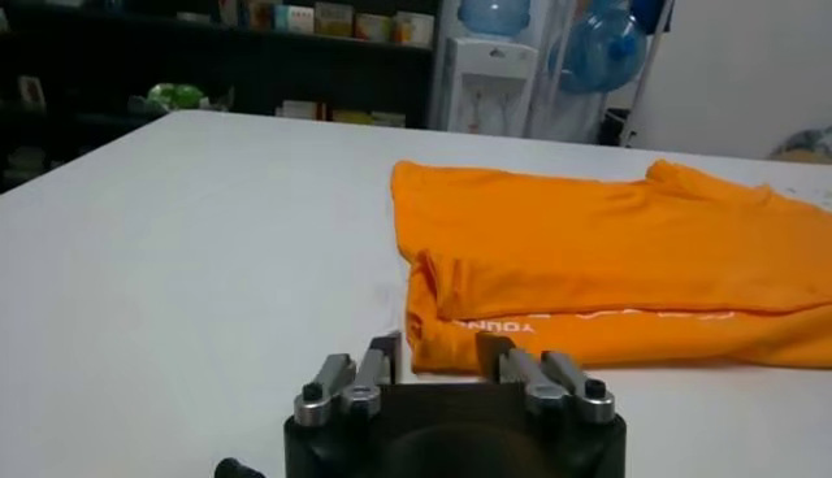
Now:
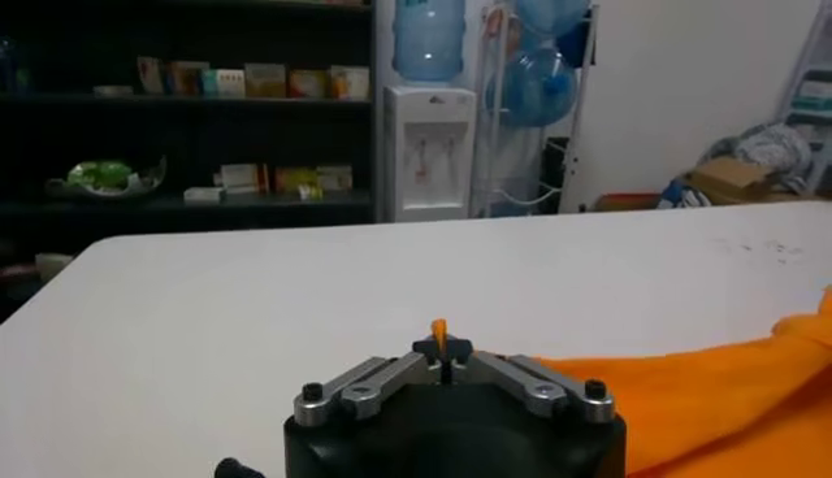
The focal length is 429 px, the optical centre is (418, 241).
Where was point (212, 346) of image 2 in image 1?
[268, 182]
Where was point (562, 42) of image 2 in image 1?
[636, 6]
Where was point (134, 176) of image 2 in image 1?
[205, 99]
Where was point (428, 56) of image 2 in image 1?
[495, 7]
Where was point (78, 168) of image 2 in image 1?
[157, 87]
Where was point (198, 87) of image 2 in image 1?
[270, 21]
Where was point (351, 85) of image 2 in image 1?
[415, 31]
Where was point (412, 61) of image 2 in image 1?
[478, 11]
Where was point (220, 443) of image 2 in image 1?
[269, 233]
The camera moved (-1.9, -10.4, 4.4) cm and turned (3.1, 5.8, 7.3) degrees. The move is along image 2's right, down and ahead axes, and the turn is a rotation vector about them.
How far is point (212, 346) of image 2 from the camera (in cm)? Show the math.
Same point in image 1: (268, 182)
Lens distortion: small
With the camera's turn undone = (268, 182) rotated by (-3.1, -5.8, -7.3) degrees = (213, 227)
Disparity in y = 227 − 346 = -119 px
Pixels from centre = 227 − 241 = -14 px
Depth = (focal length × move down − pixels from centre × move ahead) / disparity = (429 × (-10.4) − (-14) × 4.4) / (-119) = (-4461.6 − (-61.6)) / (-119) = -4400 / (-119) = 37.0 cm
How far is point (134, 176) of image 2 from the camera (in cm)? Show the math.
Same point in image 1: (205, 99)
Lens distortion: small
With the camera's turn undone = (205, 99) rotated by (-3.1, -5.8, -7.3) degrees = (136, 149)
Disparity in y = 149 − 176 = -27 px
Pixels from centre = 149 − 241 = -92 px
Depth = (focal length × move down − pixels from centre × move ahead) / disparity = (429 × (-10.4) − (-92) × 4.4) / (-27) = (-4461.6 − (-404.8)) / (-27) = -4056.8 / (-27) = 150.3 cm
